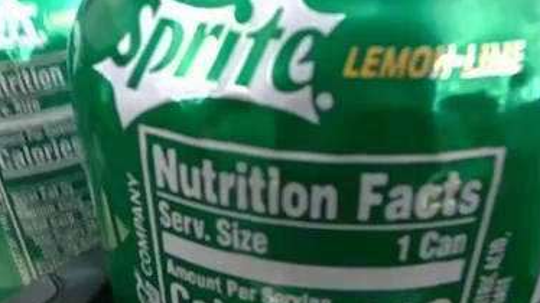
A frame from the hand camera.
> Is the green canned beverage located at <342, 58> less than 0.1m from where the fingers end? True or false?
true
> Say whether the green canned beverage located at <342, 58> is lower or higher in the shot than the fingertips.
higher
